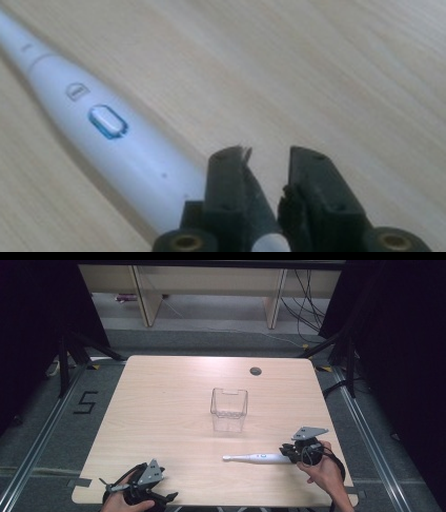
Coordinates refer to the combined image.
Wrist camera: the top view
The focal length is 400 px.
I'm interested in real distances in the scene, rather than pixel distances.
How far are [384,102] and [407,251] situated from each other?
11.4 cm

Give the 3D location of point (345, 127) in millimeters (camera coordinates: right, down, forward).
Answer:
(51, 1, 162)

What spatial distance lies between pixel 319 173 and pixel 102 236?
9.1cm

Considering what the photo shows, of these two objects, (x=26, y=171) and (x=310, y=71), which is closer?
(x=26, y=171)

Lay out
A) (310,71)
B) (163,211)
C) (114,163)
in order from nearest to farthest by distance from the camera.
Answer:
1. (163,211)
2. (114,163)
3. (310,71)

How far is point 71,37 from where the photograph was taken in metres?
0.18

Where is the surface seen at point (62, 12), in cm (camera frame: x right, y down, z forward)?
(-7.6, -5.4, 19.2)

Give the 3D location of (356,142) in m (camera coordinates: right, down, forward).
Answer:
(0.054, 0.007, 0.160)

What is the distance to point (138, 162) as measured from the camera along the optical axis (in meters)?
0.13

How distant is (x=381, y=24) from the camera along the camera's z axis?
187 mm

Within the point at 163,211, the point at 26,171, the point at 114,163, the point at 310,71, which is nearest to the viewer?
the point at 163,211

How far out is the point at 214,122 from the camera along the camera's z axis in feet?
0.54

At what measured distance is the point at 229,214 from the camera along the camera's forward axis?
0.07 m

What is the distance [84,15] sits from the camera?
0.624ft

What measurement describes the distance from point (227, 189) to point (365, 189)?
0.09 meters

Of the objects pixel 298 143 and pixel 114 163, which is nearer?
pixel 114 163

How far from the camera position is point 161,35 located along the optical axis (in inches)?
7.27

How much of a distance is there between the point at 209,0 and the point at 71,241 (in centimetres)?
12.5

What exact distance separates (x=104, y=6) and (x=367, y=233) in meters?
0.17

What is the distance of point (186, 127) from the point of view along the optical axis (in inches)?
6.42

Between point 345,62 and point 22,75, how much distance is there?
0.467ft

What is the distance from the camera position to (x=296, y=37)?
0.18 meters
